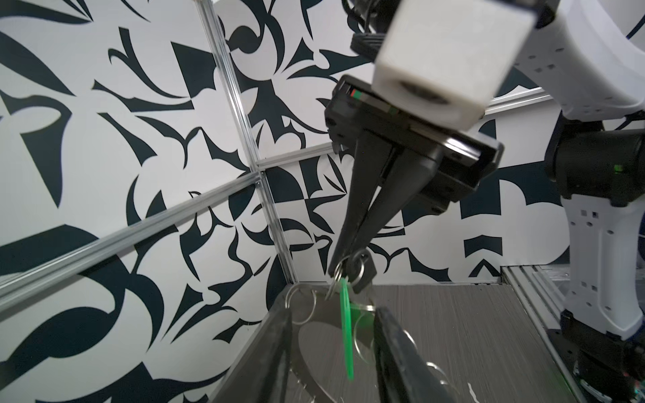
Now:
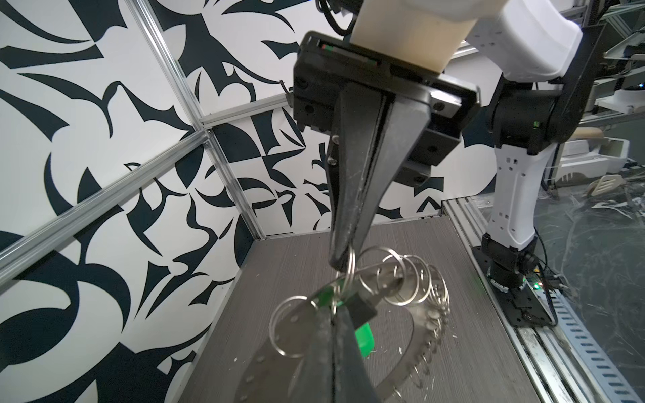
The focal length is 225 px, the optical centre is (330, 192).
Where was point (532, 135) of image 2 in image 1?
[615, 181]
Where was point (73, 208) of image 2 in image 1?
[140, 222]
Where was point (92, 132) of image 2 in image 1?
[171, 163]
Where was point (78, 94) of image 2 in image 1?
[169, 133]
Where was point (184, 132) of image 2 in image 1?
[242, 172]
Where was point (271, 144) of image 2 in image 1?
[315, 188]
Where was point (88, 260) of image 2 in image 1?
[139, 271]
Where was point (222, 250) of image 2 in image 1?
[254, 288]
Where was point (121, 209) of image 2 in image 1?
[176, 229]
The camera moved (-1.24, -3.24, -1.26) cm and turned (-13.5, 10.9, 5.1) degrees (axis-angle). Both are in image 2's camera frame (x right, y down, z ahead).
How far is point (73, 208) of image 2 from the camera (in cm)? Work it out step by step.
Same point in image 1: (140, 222)
Lens distortion: small
Without the rotation = (140, 222) rotated by (13.5, -10.9, -5.1) degrees = (57, 192)
Shift in x = 57 − 73 = -16 px
Pixels from centre = 57 − 330 = -273 px
Depth = (focal length × move right − pixels from centre × move ahead) / shift = (225 × (-1.24) − (-273) × (-1.26)) / (-16) = (-279 − 343.98) / (-16) = -622.98 / (-16) = 38.9 cm
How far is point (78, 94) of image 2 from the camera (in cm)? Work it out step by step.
Same point in image 1: (169, 133)
Lens distortion: small, but non-square pixels can throw off triangulation
Depth by eye ≈ 43.8 cm
